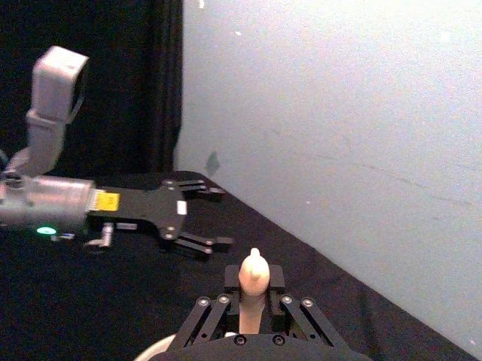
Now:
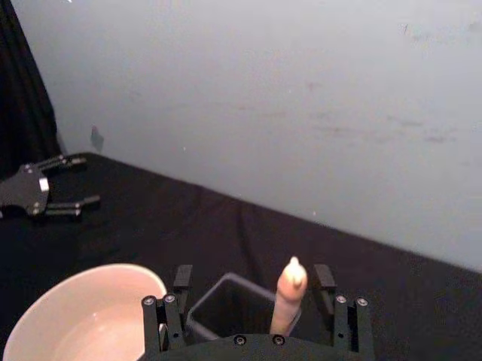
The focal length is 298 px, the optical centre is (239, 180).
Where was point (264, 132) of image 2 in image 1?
[427, 217]
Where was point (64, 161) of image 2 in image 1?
[203, 186]
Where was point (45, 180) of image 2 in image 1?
[184, 203]
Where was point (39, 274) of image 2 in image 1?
[139, 295]
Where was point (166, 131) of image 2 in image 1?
[293, 178]
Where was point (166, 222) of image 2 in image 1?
hidden
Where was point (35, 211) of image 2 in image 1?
[167, 236]
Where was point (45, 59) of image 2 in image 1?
[192, 80]
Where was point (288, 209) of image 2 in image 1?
[429, 318]
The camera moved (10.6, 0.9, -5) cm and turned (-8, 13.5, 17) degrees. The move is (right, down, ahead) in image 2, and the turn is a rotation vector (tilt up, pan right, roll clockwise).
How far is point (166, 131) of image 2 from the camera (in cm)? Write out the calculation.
Same point in image 1: (293, 178)
Lens distortion: small
With the camera's turn undone = (293, 178) rotated by (8, -13.5, -17) degrees = (214, 131)
Shift in x = 214 - 166 = 48 px
Pixels from centre = 214 - 239 = -25 px
Depth = (focal length * move right - pixels from centre * move ahead) / shift = (298 * 10.6 - (-25) * (-5)) / 48 = (3158.8 - 125) / 48 = 3033.8 / 48 = 63.2 cm
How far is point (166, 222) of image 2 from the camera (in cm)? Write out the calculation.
Same point in image 1: hidden, so can't triangulate
Depth ~ 50.4 cm
